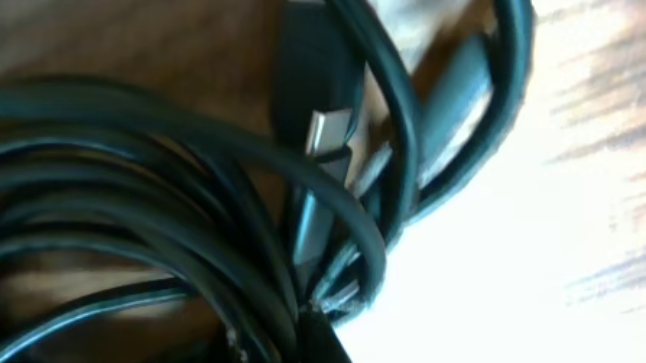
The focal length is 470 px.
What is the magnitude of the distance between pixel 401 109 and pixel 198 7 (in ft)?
0.13

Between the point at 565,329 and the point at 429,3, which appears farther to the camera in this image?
the point at 565,329

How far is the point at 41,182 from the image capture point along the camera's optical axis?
78 millimetres

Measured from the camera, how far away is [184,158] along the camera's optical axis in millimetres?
84

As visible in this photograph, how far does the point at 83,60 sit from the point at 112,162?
0.76 inches

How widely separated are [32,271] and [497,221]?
0.10 meters

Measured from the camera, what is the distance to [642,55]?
0.10 meters

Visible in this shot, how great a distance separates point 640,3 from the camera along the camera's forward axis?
0.302 ft

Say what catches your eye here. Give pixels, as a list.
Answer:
- cables (83, 188)

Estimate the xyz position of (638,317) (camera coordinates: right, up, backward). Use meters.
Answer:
(0.082, -0.035, -0.131)

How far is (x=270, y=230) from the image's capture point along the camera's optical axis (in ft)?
0.28

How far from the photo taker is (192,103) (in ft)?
0.28

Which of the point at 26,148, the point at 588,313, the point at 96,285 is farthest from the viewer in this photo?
the point at 588,313

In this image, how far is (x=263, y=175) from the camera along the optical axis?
93 mm

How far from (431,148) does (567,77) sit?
0.03 meters

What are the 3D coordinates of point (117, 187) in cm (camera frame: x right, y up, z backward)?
(-3.6, -0.1, -8.0)

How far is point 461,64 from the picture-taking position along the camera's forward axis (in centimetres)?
8.8

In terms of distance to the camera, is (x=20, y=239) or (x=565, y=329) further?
(x=565, y=329)
